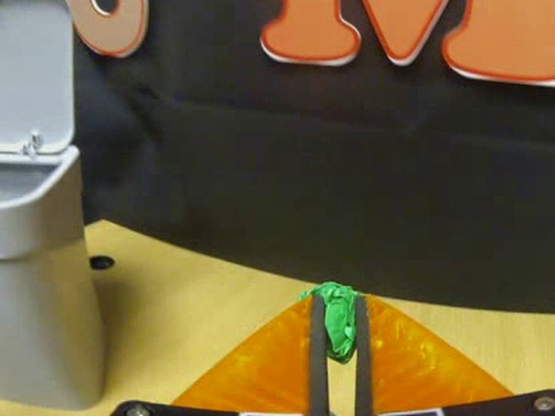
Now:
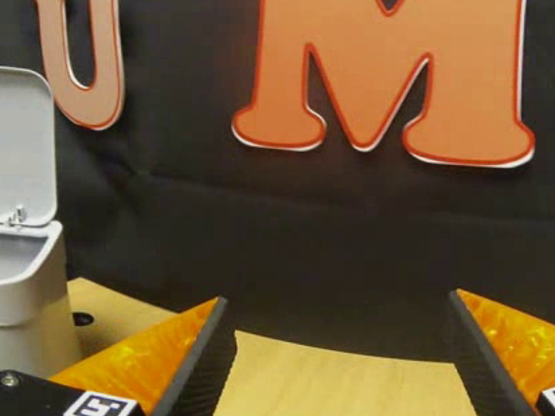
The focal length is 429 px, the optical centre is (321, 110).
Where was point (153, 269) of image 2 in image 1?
[175, 201]
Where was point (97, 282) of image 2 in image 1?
[119, 224]
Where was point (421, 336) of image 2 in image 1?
[460, 274]
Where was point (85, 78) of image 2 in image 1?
[107, 4]
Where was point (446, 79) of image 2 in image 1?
out of view
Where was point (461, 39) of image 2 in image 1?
out of view
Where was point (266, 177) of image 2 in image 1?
[296, 96]
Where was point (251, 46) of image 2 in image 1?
out of view
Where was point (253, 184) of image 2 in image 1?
[281, 104]
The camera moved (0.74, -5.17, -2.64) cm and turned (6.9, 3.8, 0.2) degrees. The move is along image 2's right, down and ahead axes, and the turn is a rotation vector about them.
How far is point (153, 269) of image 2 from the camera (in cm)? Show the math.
Match in image 1: (175, 201)
Lens distortion: too large to triangulate
Depth ~ 61.9 cm
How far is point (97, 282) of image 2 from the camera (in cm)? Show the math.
Match in image 1: (119, 224)
Lens distortion: too large to triangulate
Depth ~ 67.5 cm
